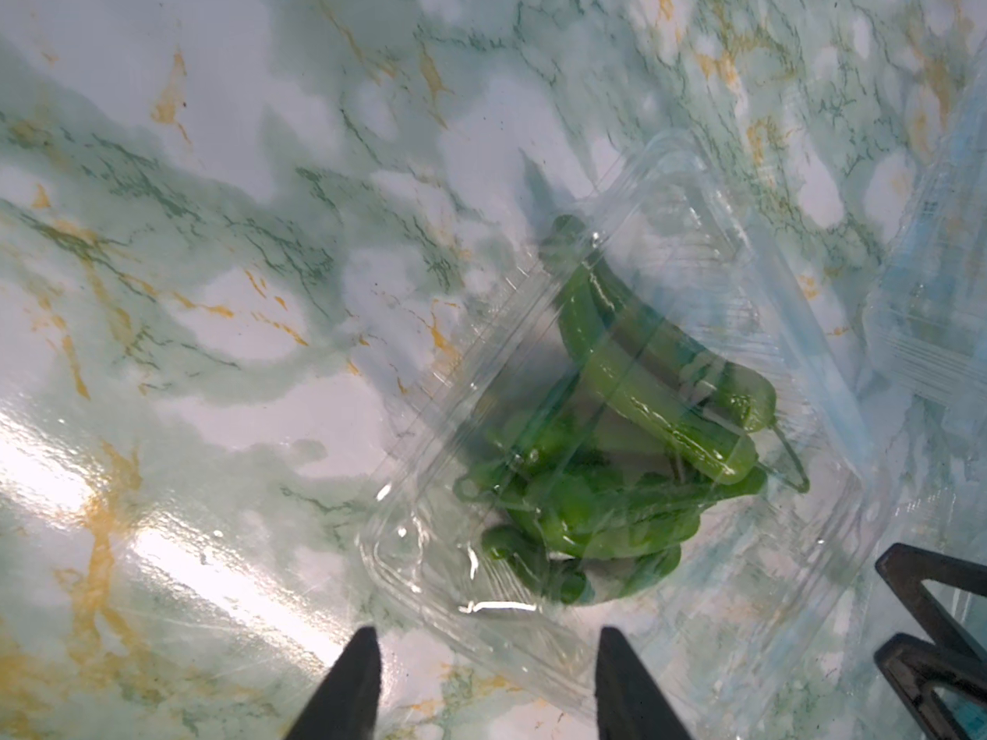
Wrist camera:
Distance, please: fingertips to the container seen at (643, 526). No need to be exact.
Approximately 118 mm.
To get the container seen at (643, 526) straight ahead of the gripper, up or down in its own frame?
You'd move down.
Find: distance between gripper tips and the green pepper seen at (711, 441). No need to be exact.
Estimated at 124 mm.
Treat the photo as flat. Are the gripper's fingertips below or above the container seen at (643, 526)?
The gripper's fingertips appear below the container seen at (643, 526) in the photo.
